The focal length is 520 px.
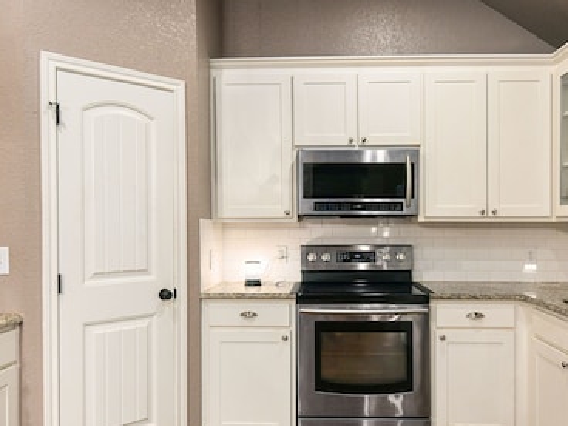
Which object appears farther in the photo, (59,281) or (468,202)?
(468,202)

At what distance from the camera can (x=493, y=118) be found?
3351 millimetres

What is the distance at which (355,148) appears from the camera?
339 cm

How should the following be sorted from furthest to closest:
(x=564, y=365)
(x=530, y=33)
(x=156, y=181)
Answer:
(x=530, y=33), (x=156, y=181), (x=564, y=365)

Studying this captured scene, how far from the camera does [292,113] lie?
346 cm

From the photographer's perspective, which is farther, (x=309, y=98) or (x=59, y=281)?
(x=309, y=98)

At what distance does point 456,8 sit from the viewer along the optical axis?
3.78 metres

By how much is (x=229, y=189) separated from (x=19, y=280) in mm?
1354

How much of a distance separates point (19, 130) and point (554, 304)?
280cm

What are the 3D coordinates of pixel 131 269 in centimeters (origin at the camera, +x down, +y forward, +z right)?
(30, 287, -81)

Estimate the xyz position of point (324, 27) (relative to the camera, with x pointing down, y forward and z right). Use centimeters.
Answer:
(-137, 385, 31)

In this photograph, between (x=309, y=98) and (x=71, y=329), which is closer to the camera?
(x=71, y=329)

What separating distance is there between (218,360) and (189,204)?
3.13 ft

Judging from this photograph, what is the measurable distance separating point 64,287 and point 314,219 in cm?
173

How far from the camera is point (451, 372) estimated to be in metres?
3.07

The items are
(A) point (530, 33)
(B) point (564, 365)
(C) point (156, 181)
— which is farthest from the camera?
(A) point (530, 33)

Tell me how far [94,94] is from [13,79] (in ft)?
1.18

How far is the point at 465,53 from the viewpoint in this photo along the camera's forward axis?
3775 millimetres

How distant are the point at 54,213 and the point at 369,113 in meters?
1.97

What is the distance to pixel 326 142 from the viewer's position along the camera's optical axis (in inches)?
136

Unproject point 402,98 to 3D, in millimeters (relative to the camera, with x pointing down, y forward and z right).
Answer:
(-757, 3407, 782)

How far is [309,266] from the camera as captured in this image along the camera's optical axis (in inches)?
143

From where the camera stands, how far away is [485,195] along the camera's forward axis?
3363mm
